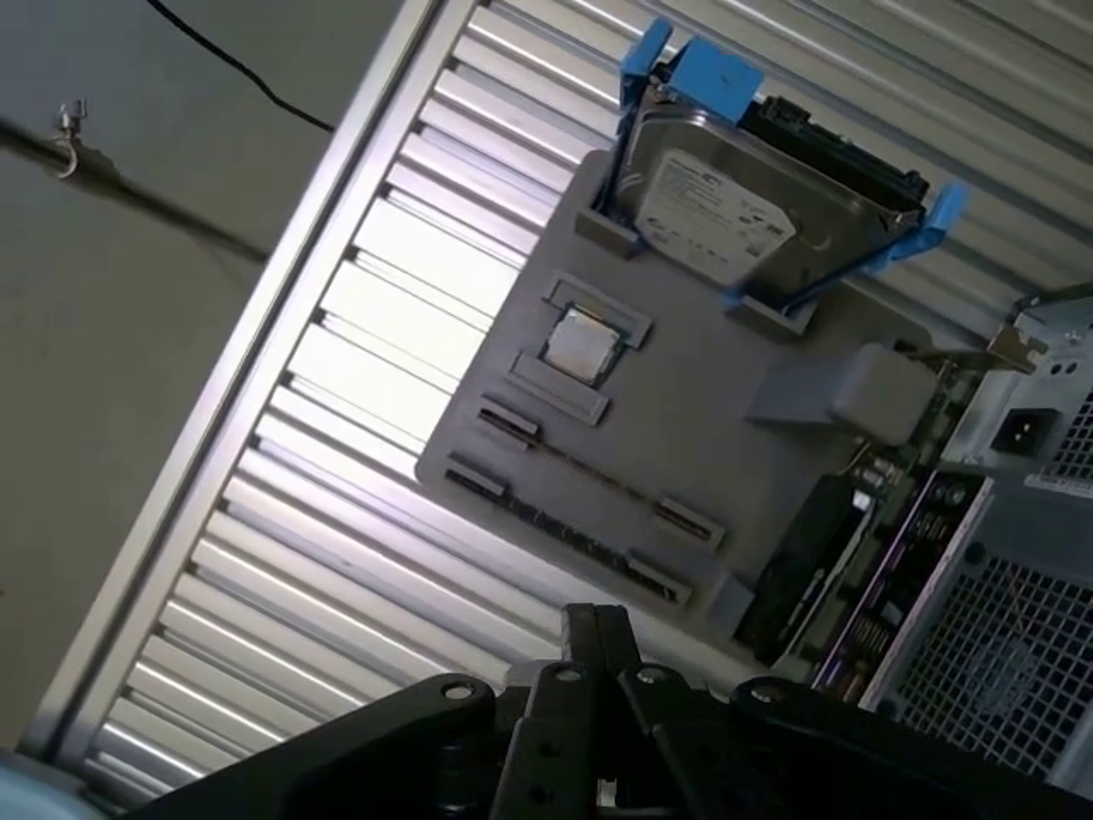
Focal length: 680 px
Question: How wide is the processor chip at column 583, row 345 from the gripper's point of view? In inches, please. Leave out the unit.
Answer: 1.4

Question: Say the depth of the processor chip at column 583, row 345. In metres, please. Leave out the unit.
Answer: 0.357

